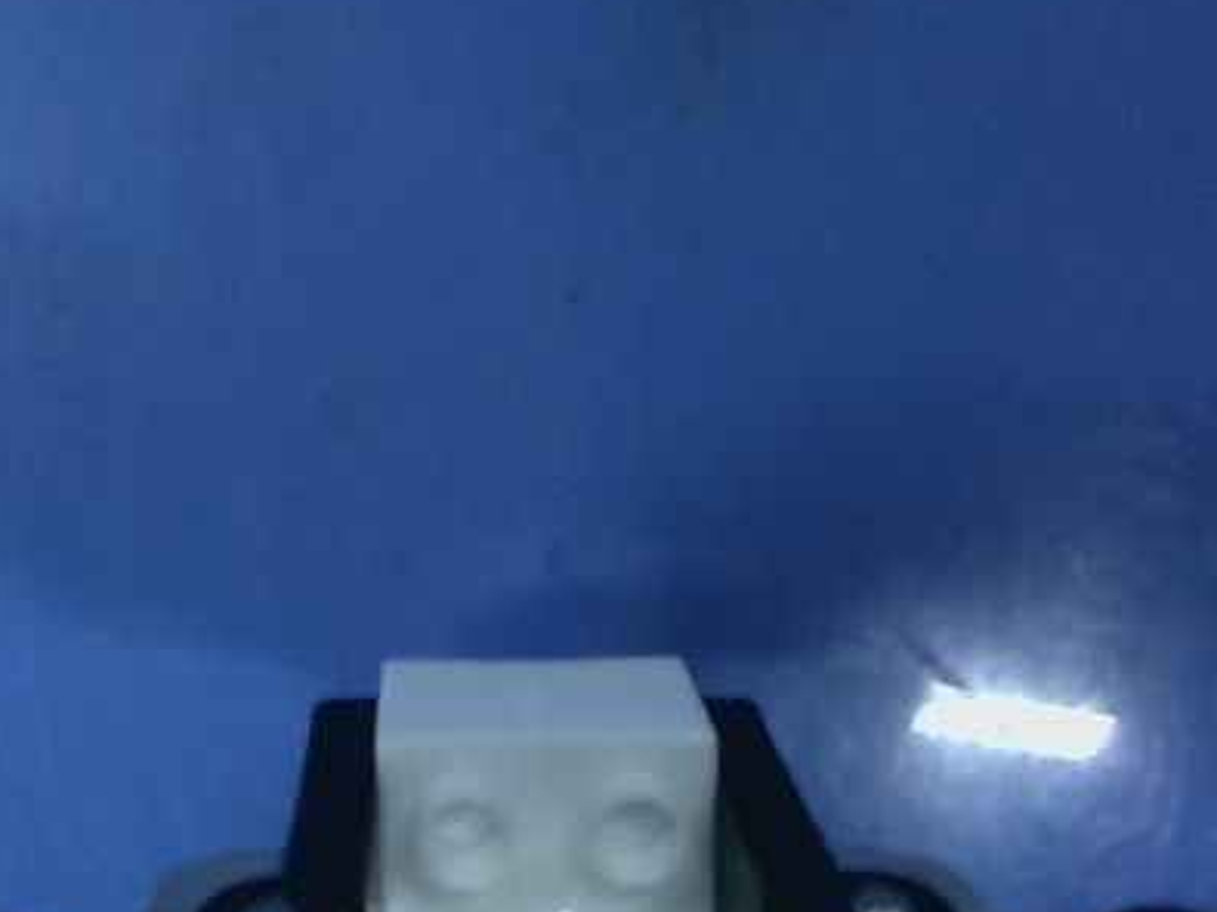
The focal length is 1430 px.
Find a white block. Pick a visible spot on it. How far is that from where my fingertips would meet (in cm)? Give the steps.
Where the fingertips would meet: at (548, 773), depth ≈ 16.0 cm
White block: at (548, 786), depth ≈ 13.7 cm
Forward = object depth - fingertip depth = 13.7 - 16.0 = -2.3 cm
Right of the fingertips ≈ -0.2 cm
Down from the fingertips ≈ -0.7 cm
Straight-line distance = √(forward² + right² + down²) = √((-2.3)² + (-0.2)² + (-0.7)²) = 2.4 cm
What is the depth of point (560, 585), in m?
0.16
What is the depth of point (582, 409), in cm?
16.0
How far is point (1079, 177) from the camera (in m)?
0.15
